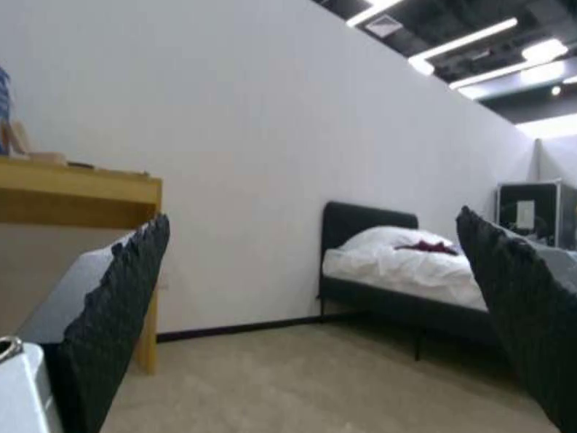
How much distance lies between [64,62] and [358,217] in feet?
7.657

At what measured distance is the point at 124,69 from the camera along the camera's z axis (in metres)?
2.079

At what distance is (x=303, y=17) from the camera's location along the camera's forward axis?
2.851 metres

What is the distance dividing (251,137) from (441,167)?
2.470 meters

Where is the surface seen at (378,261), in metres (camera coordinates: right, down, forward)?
(0.666, 0.251, 2.597)

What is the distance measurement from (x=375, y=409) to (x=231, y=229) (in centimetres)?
134.2

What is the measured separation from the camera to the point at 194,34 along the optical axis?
2.327 m

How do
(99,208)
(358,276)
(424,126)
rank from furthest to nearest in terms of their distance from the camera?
1. (424,126)
2. (358,276)
3. (99,208)

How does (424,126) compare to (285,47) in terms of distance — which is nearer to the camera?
(285,47)

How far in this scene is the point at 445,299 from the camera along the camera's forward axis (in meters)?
2.198

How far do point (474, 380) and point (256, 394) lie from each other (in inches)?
49.64

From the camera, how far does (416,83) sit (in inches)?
146.16

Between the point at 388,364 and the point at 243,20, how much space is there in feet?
6.568

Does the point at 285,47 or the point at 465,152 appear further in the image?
the point at 465,152

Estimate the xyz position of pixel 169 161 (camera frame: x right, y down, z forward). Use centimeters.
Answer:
(-75.2, -26.1, 224.6)

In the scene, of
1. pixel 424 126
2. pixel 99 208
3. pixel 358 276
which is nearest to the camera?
pixel 99 208

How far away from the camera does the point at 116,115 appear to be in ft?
6.764

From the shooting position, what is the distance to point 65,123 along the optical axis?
1.912 metres

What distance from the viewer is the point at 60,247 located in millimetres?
1933

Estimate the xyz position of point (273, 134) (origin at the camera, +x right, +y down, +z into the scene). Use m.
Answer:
(-0.112, -0.461, 2.706)

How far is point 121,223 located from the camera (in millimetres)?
2030

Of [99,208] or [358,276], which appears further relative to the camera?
[358,276]

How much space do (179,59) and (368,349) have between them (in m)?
1.895
